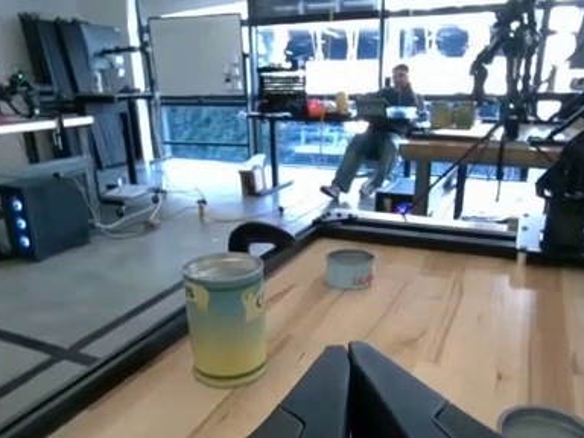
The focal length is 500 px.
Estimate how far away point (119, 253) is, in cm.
333.8
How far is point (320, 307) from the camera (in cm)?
56.4
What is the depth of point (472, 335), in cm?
50.1
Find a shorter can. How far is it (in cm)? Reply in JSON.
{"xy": [350, 263], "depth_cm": 62.2}
